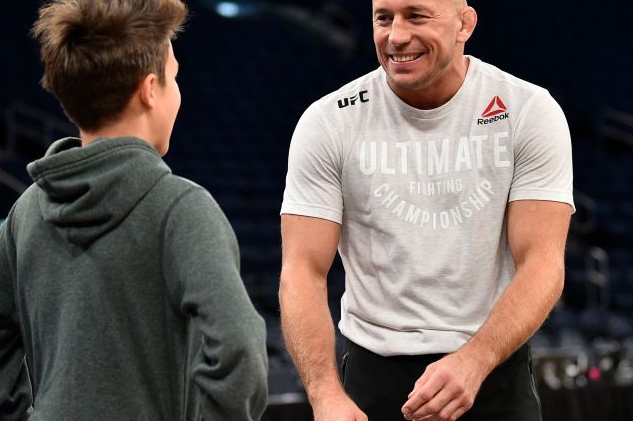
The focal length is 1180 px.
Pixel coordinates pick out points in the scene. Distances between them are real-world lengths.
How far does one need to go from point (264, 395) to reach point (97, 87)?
511 mm

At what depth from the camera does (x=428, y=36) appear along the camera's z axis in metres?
2.21

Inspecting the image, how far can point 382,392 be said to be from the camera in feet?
7.41

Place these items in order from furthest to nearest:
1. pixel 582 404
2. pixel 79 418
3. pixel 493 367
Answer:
pixel 582 404 > pixel 493 367 > pixel 79 418

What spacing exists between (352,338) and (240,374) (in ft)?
2.46

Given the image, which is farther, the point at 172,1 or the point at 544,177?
the point at 544,177

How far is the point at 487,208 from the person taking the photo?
2.23m

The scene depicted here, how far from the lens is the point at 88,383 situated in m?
1.66

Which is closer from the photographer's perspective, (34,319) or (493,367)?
(34,319)

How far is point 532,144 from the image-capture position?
2237 millimetres

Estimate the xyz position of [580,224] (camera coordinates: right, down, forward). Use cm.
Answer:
(326, 17, 1470)

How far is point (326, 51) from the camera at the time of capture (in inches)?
701

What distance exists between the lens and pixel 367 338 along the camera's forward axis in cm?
228

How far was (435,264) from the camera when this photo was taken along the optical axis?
222cm

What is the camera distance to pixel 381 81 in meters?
2.37

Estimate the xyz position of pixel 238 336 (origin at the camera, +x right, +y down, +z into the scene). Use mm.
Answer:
(-106, 171, 1601)

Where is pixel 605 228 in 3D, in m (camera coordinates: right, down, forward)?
(3.54, 0.22, 14.57)

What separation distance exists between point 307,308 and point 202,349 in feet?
1.88

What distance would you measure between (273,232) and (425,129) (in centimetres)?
1033

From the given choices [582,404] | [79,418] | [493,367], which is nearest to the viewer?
[79,418]

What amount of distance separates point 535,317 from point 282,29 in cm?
1671

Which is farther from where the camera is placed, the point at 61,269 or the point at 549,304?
the point at 549,304

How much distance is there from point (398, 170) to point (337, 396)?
0.45 meters
